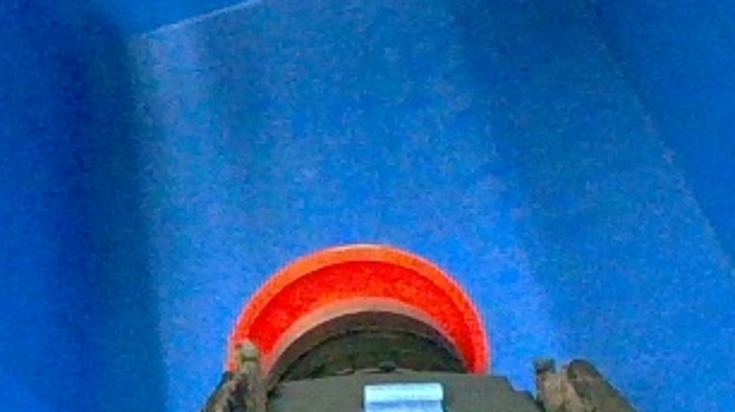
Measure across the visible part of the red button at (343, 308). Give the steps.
Real size ≈ 3.0 cm
Opposite edges: (244, 311), (476, 306)
Size in the image = sqrt((476 - 244)^2 + (311 - 306)^2) = 232 px
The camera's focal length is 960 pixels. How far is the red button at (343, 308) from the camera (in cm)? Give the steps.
Depth = focal length * real size / size in the image = 960 * 3.0 / 232 = 12.4 cm
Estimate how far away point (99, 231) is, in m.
0.499
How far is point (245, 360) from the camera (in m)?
0.103
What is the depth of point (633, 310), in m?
0.420
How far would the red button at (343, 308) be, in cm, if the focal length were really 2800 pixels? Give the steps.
Depth = focal length * real size / size in the image = 2800 * 3.0 / 232 = 36.2 cm
